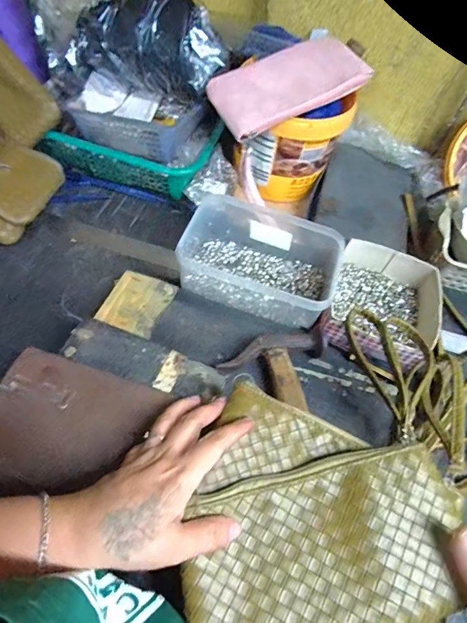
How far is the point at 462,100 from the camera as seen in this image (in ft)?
2.116

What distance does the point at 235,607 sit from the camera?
0.850 feet

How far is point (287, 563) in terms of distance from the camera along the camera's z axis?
0.899ft

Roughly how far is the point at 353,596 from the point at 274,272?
37.6 cm

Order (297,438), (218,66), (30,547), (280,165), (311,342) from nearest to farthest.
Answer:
(30,547), (297,438), (311,342), (218,66), (280,165)

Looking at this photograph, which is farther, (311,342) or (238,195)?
(238,195)

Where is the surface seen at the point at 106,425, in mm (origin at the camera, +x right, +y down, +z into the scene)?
(-112, 101, 343)

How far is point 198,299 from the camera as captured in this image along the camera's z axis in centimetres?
49.4

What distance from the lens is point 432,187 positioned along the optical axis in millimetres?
655

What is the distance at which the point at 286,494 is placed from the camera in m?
0.295

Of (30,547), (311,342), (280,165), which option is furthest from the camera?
(280,165)

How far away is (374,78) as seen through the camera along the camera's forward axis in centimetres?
62.7

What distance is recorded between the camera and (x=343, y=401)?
443mm

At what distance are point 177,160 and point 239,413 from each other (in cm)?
41.3

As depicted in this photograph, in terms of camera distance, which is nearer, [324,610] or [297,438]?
[324,610]

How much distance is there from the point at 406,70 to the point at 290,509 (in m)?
0.658

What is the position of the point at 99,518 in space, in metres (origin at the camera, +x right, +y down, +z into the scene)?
(-0.084, 0.130, 0.243)

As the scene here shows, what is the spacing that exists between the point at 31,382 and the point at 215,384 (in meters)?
0.170

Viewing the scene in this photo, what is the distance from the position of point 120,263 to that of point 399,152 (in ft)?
1.610

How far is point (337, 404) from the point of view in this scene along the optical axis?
1.443 ft

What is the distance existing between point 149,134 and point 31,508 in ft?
1.518

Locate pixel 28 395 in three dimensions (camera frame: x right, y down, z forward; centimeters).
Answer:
(-18.2, 7.5, 34.5)

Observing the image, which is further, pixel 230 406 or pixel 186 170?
pixel 186 170
